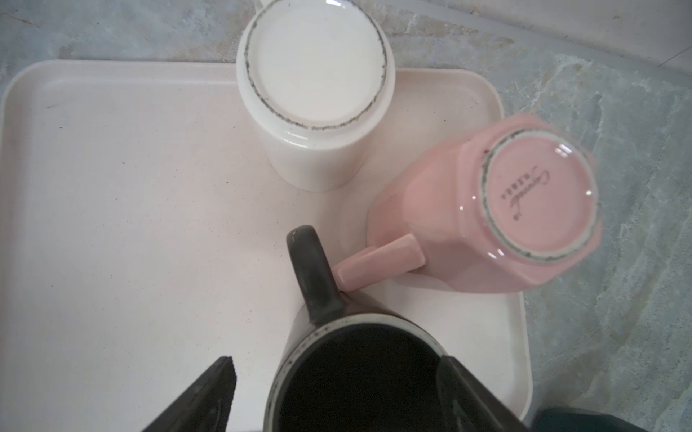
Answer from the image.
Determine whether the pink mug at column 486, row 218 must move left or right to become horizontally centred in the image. Left.
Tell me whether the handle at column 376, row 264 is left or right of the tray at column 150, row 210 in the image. Right.
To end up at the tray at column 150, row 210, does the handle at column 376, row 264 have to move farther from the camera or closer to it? Farther.
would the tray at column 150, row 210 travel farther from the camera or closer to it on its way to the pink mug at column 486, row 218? Closer.
